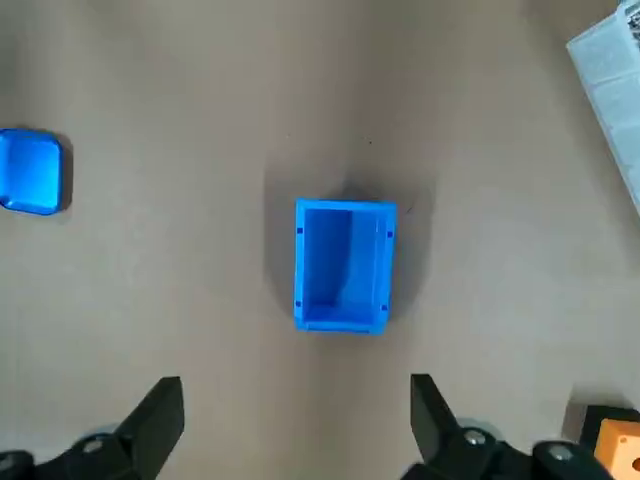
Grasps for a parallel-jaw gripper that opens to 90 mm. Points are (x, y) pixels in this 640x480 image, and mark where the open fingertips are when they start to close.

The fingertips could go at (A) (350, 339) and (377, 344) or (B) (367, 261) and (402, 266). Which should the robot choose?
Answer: B

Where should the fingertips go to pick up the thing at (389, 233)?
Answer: [[370, 271], [396, 272]]

